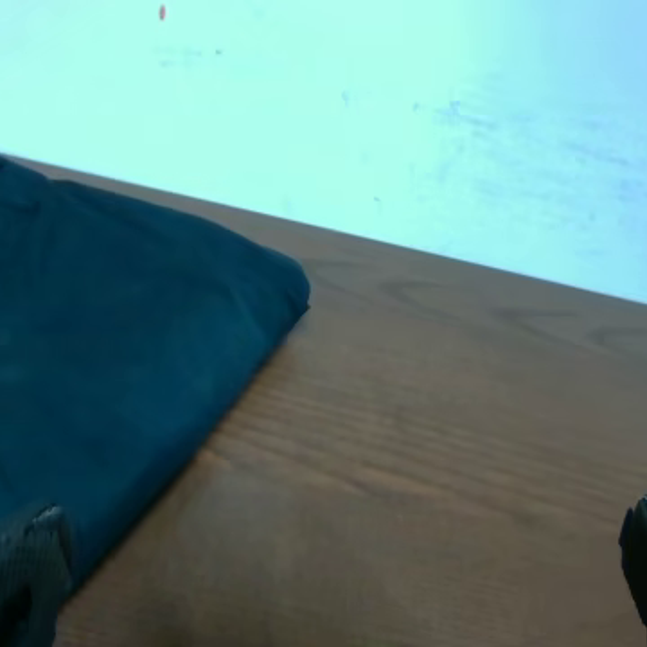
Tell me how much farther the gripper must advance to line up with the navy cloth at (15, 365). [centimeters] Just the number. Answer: 18.7
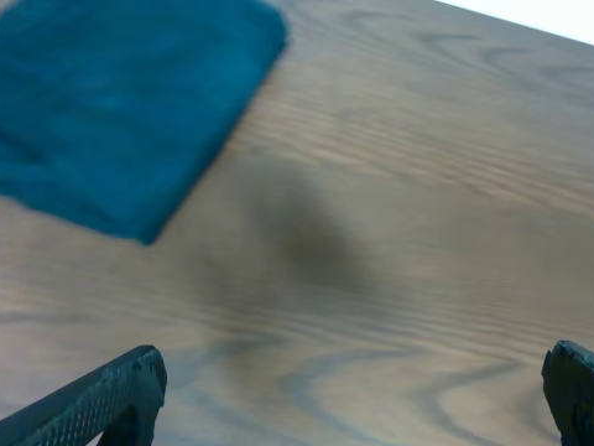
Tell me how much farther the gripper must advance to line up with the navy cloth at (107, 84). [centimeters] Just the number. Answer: 31.3
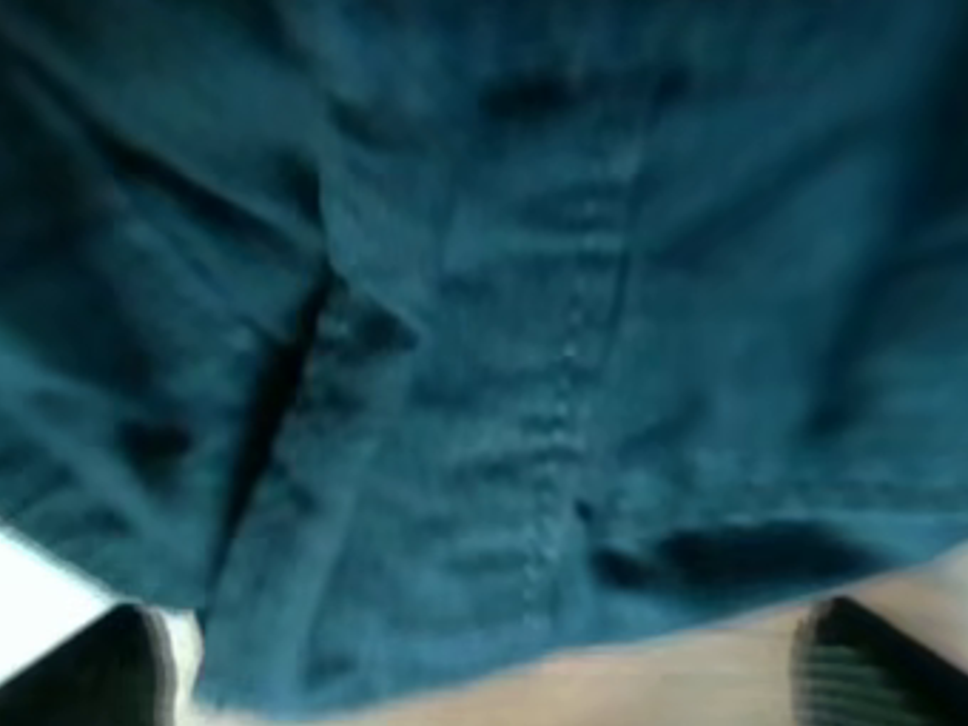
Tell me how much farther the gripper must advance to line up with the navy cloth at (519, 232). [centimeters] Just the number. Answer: 2.5
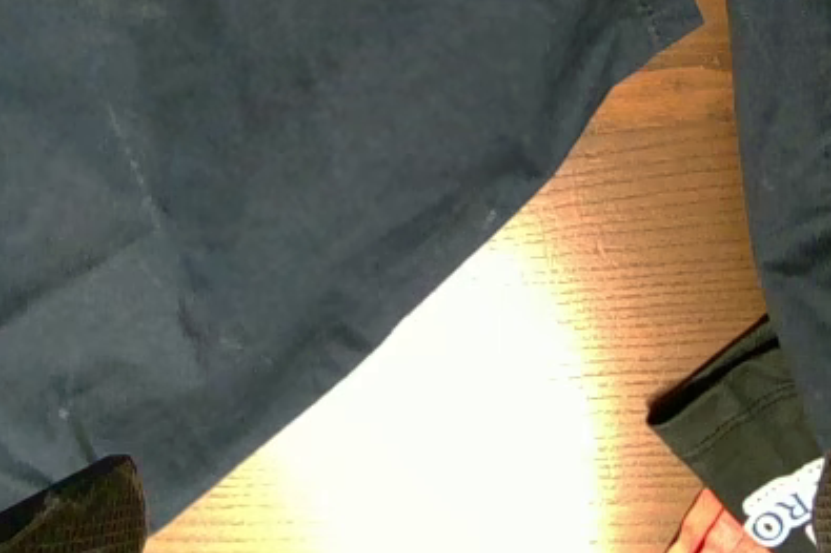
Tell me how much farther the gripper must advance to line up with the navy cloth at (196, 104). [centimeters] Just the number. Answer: 13.3
